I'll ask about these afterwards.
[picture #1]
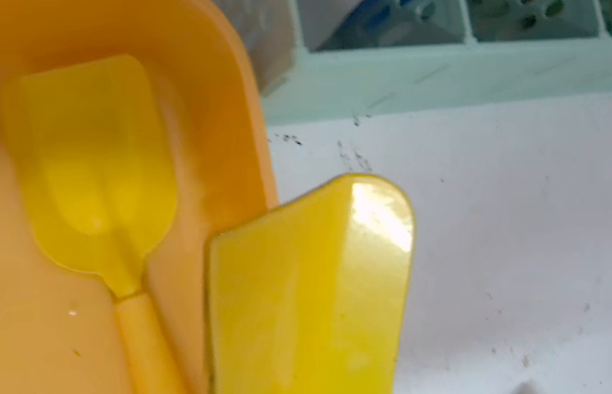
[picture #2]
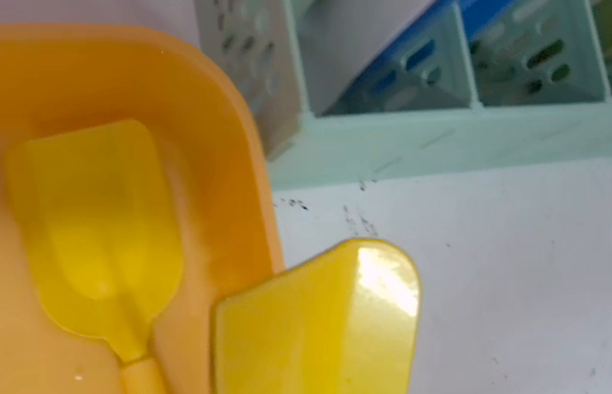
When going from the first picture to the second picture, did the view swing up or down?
up
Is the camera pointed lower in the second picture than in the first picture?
no
